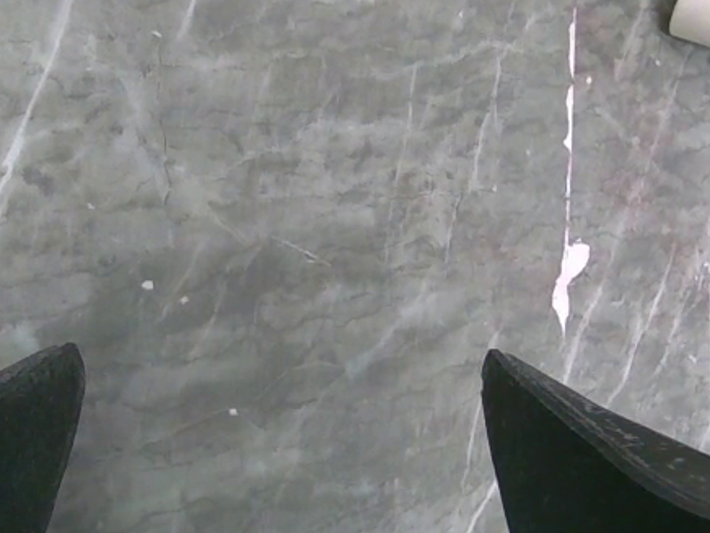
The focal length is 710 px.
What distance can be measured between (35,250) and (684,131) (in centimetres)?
24.5

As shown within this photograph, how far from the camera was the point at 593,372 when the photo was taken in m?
0.268

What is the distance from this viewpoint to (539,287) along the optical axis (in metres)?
0.255

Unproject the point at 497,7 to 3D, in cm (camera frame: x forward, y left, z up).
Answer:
(24.3, -4.8, 8.8)

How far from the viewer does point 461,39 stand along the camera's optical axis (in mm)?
236

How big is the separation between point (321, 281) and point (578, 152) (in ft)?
0.369

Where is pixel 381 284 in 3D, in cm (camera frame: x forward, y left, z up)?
(22.4, -0.8, -0.6)

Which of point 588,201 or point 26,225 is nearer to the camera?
point 26,225

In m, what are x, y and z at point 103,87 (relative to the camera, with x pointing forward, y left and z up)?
(0.183, 0.067, 0.048)

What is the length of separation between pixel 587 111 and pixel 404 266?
9.5 centimetres

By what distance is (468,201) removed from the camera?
0.239 m

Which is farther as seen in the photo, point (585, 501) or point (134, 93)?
point (134, 93)

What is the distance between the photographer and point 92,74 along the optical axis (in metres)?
0.182

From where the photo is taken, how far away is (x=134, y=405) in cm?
18.9

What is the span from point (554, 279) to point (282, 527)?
12.8 cm

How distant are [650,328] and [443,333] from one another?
9.7cm

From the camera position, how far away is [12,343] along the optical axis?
0.571ft

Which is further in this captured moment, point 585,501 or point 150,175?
point 150,175

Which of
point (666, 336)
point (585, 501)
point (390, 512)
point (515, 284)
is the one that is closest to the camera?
point (585, 501)

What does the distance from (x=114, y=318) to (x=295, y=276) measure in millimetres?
54

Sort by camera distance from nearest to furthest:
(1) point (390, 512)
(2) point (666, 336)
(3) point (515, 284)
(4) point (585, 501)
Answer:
(4) point (585, 501) < (1) point (390, 512) < (3) point (515, 284) < (2) point (666, 336)

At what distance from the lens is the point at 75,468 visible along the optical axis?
182mm

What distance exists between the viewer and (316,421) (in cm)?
21.5
